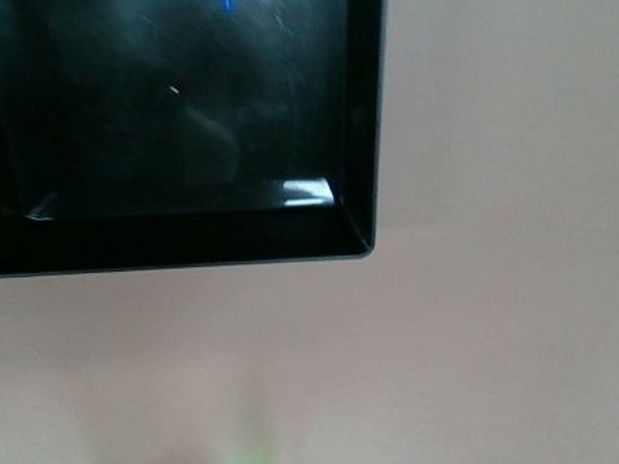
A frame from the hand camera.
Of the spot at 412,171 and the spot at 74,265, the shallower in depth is the spot at 74,265.
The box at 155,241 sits 0.484 m from the camera.
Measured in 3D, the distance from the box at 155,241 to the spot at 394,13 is 0.274 m.
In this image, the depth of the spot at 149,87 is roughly 0.488 m.
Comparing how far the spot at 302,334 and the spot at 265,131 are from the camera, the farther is the spot at 302,334.
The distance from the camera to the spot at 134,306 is 0.568 m.
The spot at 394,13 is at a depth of 0.486 m.
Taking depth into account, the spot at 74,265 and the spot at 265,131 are 0.201 m apart.
